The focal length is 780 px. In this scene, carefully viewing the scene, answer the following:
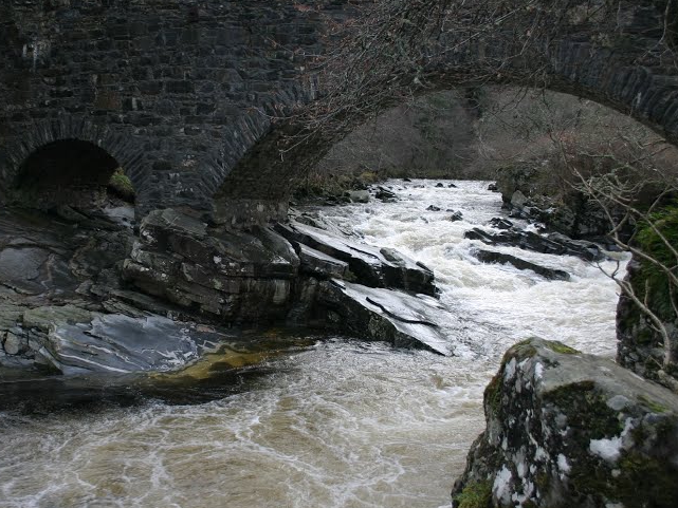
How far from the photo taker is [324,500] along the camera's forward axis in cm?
504

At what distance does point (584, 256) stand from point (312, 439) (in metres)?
12.3

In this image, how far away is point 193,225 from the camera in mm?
10867

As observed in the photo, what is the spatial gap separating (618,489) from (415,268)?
1026 centimetres

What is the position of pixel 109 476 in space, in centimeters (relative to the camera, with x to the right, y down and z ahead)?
(-162, 158, 534)

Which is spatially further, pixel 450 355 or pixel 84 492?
pixel 450 355

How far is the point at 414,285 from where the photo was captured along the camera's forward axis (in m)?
12.7

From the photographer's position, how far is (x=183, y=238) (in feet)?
35.0

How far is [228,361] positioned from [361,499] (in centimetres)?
427

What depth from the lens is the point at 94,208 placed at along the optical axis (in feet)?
44.4

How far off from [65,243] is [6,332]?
2940mm

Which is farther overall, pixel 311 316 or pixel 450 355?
pixel 311 316

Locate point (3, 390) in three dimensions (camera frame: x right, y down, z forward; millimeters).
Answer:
(-3363, 1371, 7493)

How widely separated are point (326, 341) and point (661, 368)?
18.8 ft

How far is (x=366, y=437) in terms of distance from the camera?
6.35 metres

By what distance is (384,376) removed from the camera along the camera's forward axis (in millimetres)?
8498

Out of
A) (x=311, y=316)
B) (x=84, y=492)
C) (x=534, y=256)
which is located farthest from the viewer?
(x=534, y=256)

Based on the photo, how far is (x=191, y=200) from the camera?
11.1 m

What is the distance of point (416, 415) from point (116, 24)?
289 inches

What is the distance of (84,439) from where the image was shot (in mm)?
6125

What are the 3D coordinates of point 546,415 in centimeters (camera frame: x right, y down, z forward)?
(76, 60, 296)

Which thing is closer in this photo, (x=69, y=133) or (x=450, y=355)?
(x=450, y=355)

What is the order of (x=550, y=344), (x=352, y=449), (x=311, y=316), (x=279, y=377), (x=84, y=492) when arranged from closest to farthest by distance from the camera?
(x=550, y=344), (x=84, y=492), (x=352, y=449), (x=279, y=377), (x=311, y=316)
